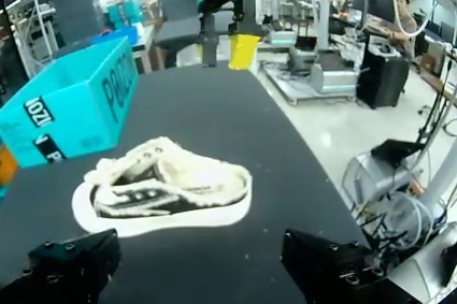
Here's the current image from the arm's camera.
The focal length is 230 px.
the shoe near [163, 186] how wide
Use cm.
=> 12.0 cm
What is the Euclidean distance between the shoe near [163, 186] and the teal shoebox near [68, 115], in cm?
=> 28.5 cm
